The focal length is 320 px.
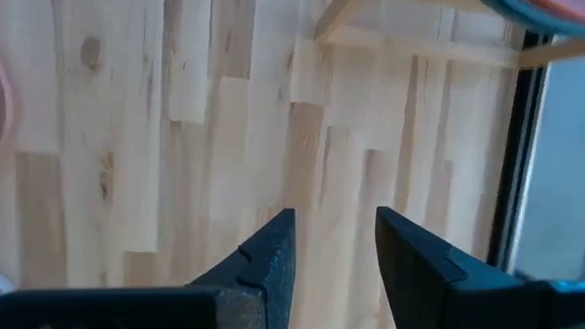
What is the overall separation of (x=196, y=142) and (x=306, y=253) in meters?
0.177

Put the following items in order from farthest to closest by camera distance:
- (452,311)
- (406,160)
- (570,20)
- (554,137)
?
(554,137) → (406,160) → (570,20) → (452,311)

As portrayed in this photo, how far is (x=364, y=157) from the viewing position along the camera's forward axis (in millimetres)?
366

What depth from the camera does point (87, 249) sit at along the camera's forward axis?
1.126ft

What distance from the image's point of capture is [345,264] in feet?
1.254

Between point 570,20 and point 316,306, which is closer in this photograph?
point 570,20

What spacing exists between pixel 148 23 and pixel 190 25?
1.57 inches

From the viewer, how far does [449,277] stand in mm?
61

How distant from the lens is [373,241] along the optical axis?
38.3 cm

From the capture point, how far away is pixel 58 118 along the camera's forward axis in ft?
1.055

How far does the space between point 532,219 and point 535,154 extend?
1322mm

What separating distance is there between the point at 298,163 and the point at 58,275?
0.280m

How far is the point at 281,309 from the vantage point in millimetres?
75

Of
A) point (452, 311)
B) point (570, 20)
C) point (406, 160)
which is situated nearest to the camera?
point (452, 311)

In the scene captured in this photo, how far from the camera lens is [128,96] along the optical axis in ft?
1.071

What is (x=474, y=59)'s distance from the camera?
361 mm

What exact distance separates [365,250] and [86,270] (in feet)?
1.020

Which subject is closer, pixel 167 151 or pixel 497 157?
pixel 167 151

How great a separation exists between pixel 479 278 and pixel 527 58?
1.319 ft

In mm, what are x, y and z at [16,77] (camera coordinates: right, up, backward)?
(-261, 82, -312)

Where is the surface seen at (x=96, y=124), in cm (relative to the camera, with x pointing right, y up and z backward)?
(-19.6, 4.0, -32.7)

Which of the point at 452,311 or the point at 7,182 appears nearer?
the point at 452,311

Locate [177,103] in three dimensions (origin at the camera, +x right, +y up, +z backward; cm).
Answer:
(-11.7, 6.2, -33.3)
